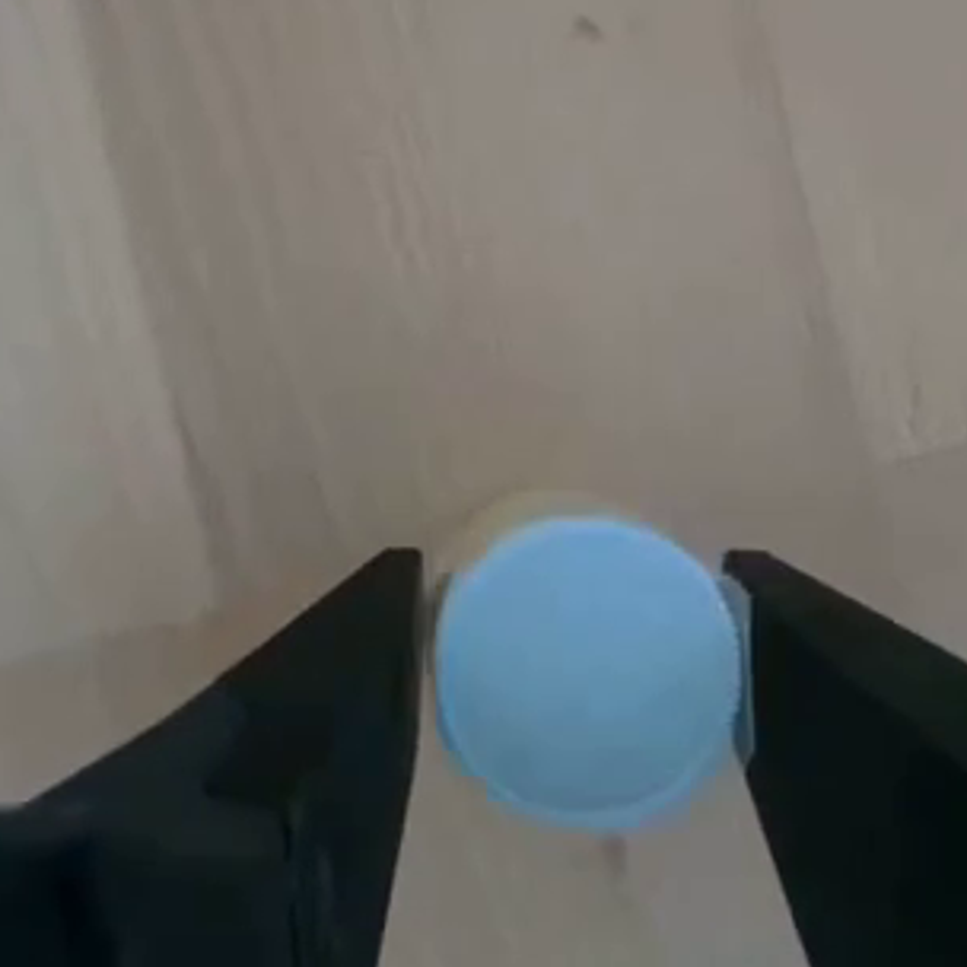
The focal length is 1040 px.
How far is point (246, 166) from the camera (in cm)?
14.6
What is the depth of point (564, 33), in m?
0.147
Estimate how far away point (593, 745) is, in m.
0.086
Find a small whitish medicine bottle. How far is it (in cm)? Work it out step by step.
Pixel: (580, 666)
Edge pixels: (593, 507), (593, 828)
Size in pixels = 828 - 507 = 321 px
Physical size ≈ 2.7 cm
Depth = focal length · physical size / size in pixels = 1040 · 2.7 / 321 = 8.7 cm
